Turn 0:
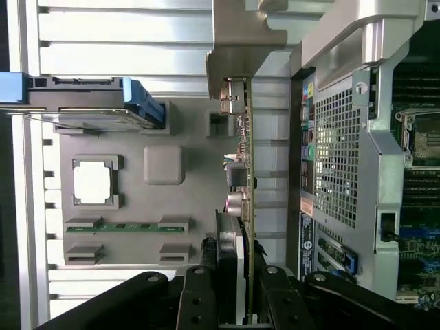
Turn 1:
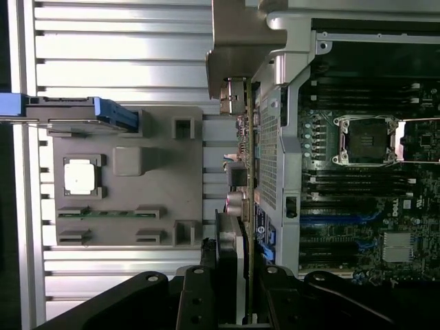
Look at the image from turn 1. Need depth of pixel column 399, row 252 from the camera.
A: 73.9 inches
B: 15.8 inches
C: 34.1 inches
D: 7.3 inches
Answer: B
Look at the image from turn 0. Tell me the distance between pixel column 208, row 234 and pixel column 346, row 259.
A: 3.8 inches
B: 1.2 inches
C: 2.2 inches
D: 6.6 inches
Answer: D
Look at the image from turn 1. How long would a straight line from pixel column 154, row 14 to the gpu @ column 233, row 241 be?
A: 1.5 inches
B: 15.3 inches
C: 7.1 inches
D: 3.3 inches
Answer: B
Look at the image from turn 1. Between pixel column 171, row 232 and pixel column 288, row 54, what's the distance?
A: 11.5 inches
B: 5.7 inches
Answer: A
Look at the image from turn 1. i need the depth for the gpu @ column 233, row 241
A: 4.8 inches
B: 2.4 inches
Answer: A
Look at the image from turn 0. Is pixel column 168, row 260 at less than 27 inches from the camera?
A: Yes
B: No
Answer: A
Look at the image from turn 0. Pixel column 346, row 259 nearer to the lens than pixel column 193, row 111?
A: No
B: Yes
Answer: B
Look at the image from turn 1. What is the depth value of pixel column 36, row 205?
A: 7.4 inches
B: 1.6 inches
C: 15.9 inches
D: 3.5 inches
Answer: C
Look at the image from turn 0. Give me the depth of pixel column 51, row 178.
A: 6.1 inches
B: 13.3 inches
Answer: B
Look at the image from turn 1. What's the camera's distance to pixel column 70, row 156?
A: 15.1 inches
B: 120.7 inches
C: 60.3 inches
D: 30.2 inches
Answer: A
